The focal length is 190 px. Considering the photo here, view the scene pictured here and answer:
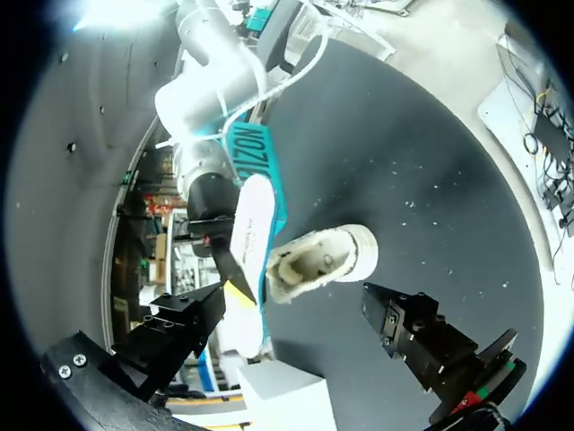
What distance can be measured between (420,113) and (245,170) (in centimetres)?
41.9

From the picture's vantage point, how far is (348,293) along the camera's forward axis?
268 millimetres

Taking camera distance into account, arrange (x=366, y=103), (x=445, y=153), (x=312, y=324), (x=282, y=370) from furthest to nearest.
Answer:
(x=282, y=370)
(x=312, y=324)
(x=366, y=103)
(x=445, y=153)

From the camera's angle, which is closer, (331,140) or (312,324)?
(331,140)

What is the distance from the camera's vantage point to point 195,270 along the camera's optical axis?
1.991m

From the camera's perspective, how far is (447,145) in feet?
0.445

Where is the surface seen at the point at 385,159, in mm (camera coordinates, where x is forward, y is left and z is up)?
(215, -119, 80)

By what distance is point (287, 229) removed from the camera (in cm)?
46.0

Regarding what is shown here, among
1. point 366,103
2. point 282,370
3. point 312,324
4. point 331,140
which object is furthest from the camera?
point 282,370

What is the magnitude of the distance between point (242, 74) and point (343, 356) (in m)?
0.468

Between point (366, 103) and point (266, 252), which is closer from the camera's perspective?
point (266, 252)

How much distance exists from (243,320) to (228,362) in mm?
2076

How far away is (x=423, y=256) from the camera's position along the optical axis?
16.6 cm

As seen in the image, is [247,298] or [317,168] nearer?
[247,298]

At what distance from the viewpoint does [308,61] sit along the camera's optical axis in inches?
15.33

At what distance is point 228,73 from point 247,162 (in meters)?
0.304

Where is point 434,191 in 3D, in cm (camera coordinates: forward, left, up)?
(15.6, -14.8, 3.1)

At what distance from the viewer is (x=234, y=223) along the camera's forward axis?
20.1cm

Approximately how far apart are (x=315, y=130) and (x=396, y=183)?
9.00 inches

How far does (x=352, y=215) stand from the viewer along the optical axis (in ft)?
0.889

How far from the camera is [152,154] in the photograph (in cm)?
304.1

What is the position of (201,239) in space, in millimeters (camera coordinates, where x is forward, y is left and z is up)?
(204, 108, -21)

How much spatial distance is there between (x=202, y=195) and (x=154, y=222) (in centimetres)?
246.4
